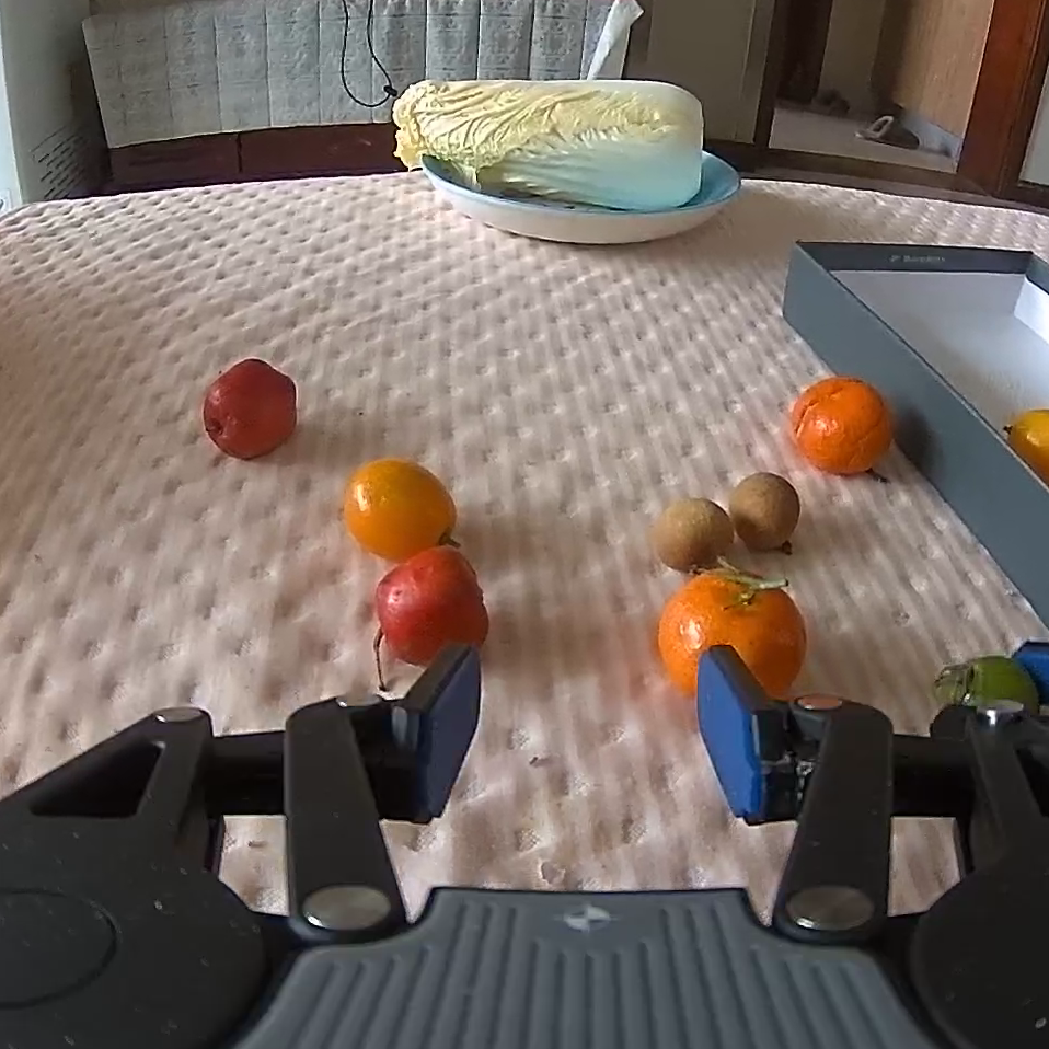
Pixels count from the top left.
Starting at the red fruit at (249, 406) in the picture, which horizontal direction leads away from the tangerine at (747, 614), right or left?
left
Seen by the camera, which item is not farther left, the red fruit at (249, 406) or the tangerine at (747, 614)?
the tangerine
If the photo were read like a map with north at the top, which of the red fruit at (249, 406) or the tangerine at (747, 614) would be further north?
the red fruit
